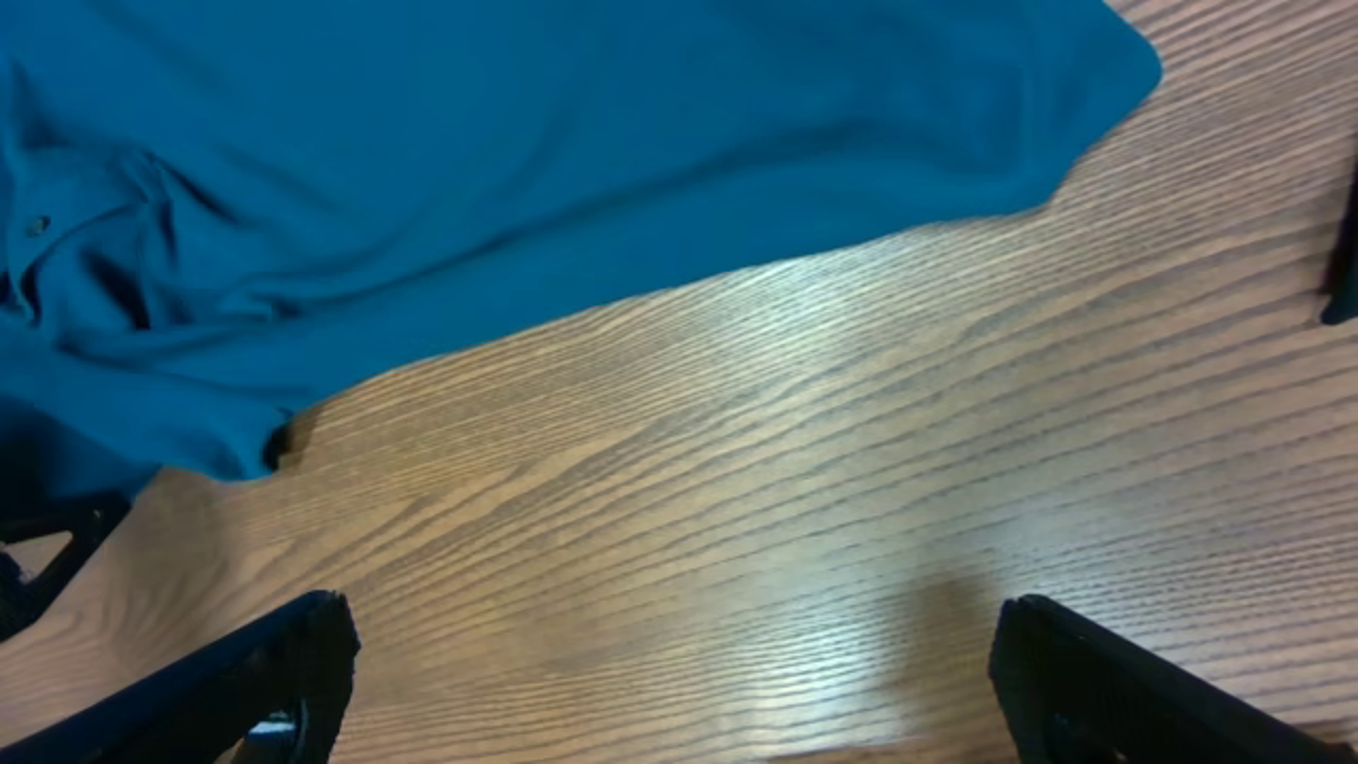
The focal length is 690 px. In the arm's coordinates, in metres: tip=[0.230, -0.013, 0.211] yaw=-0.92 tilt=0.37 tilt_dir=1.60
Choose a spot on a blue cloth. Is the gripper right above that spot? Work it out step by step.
Blue cloth: at (332, 187)
Spot straight below the gripper: (829, 357)
Gap right in the picture ≈ -0.268 m
Gap up in the picture ≈ 0.076 m
Picture right, in the arm's axes = (cos(yaw), sin(yaw)) = (cos(-0.92), sin(-0.92)) = (0.606, -0.796)
Picture up, in the arm's axes = (-sin(yaw), cos(yaw)) = (0.796, 0.606)
Move = gap right × picture right + gap up × picture up = -0.268 × (0.606, -0.796) + 0.076 × (0.796, 0.606) = (-0.102, 0.259) m
New position = tip + move = (0.230, -0.013) + (-0.102, 0.259) = (0.128, 0.246) m
Distance to move = √((-0.102)² + 0.259²) = 0.278 m
Lined up (within 0.02 m)? 0.278 ≥ 0.02, so no
